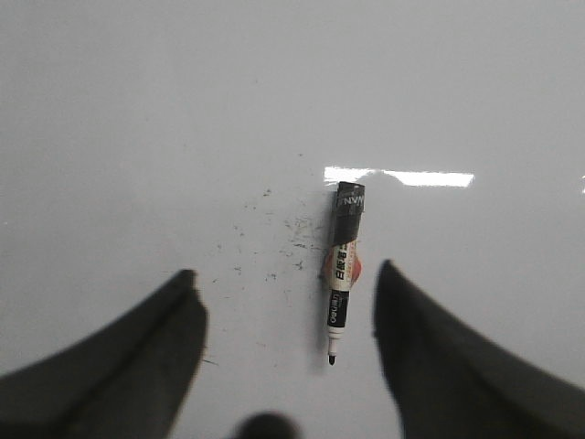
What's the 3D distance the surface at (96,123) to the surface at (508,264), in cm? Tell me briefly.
From the surface at (96,123) to the surface at (508,264) it is 35.4 centimetres.
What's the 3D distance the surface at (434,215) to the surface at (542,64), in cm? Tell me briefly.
From the surface at (434,215) to the surface at (542,64) it is 14.9 centimetres.
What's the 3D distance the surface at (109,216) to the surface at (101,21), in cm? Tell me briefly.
From the surface at (109,216) to the surface at (101,21) it is 15.7 centimetres.
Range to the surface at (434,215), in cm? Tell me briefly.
From the viewpoint of this photo, the surface at (434,215) is 36.9 centimetres away.
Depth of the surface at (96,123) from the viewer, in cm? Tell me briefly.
In camera coordinates, the surface at (96,123) has a depth of 36.4 centimetres.
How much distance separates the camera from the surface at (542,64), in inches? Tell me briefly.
In camera coordinates, the surface at (542,64) has a depth of 14.4 inches.
